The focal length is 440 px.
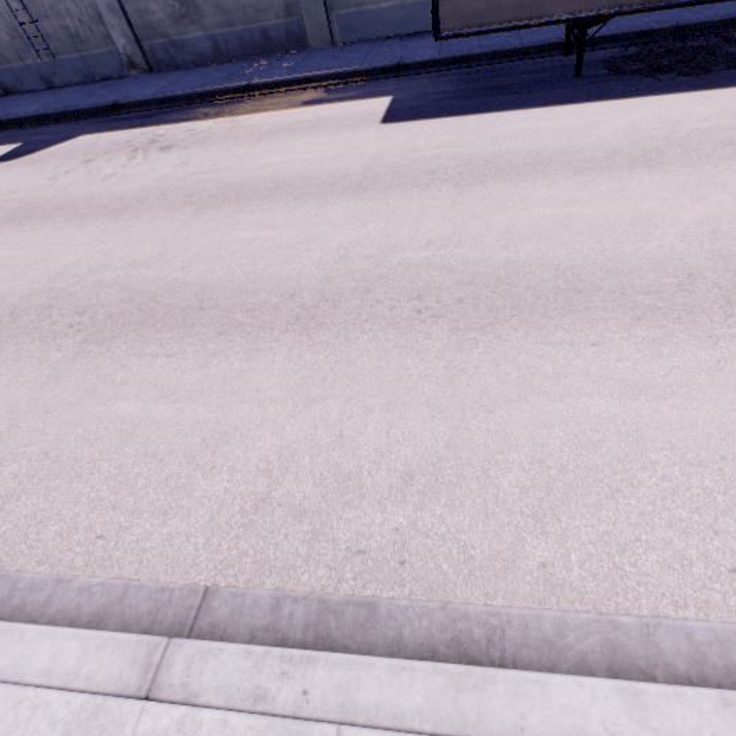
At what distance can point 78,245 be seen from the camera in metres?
8.55

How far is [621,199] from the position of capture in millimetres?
6377

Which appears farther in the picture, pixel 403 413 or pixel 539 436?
pixel 403 413

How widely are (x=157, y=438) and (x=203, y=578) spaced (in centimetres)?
171

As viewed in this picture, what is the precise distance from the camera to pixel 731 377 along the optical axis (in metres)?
3.95

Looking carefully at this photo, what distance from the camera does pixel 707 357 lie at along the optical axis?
415 centimetres

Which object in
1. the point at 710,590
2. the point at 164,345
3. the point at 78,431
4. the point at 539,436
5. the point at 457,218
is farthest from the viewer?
the point at 457,218

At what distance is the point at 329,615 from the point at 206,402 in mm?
2732

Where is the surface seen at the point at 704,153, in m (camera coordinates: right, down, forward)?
(5.59, -3.55, 6.89)

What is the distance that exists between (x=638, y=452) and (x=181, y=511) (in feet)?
13.2

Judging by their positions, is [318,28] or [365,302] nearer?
[365,302]

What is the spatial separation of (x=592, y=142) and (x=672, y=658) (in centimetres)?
829

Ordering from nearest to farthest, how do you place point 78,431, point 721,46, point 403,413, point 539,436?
point 539,436, point 403,413, point 78,431, point 721,46

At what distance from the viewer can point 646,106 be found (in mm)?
8624

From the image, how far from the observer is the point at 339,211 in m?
7.68

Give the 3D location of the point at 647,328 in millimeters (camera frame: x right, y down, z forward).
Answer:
(3002, -425, 4549)

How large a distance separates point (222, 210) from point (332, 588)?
736cm

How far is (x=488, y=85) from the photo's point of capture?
1129 centimetres

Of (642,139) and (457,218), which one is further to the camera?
(642,139)

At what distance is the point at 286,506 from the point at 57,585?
1.87 m

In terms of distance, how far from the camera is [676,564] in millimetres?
3030

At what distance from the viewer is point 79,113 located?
16.2 metres

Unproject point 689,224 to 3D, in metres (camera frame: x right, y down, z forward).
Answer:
(4.35, -1.94, 5.66)
